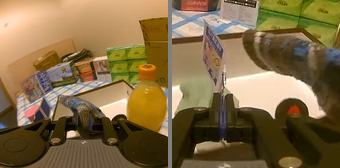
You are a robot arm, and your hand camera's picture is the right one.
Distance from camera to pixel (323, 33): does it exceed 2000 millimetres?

No.

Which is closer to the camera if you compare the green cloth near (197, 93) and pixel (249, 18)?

The green cloth near (197, 93).

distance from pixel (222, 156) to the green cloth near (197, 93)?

170 millimetres.

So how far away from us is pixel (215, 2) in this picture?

780 millimetres.

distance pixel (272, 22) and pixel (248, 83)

277 millimetres.

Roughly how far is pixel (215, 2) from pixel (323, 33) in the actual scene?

401 millimetres.

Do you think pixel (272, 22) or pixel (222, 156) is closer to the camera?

Pixel (222, 156).

